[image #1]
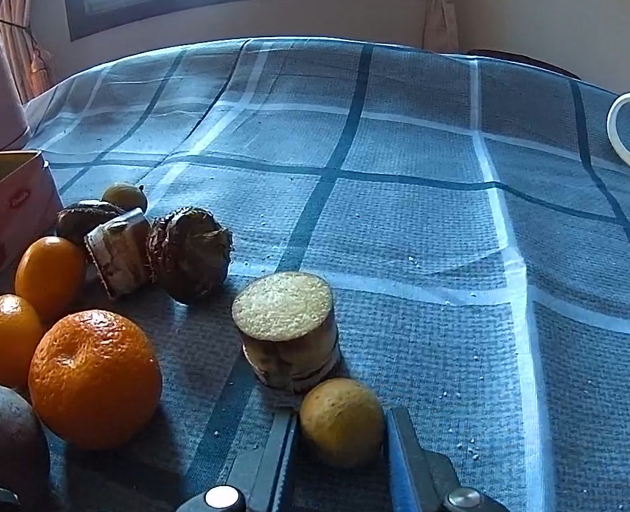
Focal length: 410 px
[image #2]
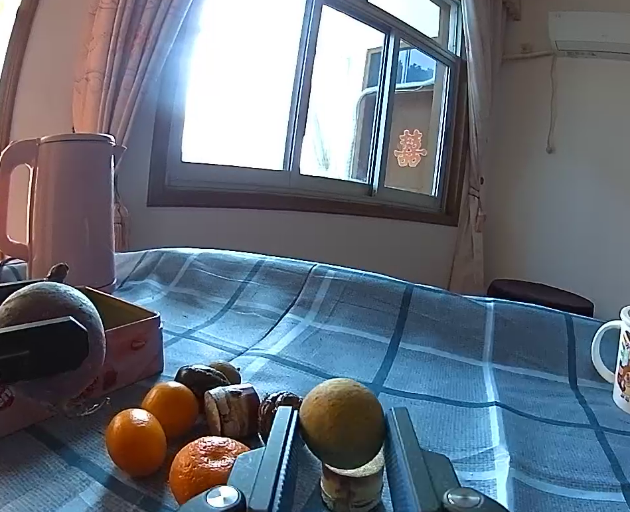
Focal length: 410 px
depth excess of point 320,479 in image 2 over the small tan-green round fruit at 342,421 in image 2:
8.8cm
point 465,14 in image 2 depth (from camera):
202.1cm
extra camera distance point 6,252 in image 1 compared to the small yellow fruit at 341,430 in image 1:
10.0cm
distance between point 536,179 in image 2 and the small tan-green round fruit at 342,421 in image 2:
262.9cm
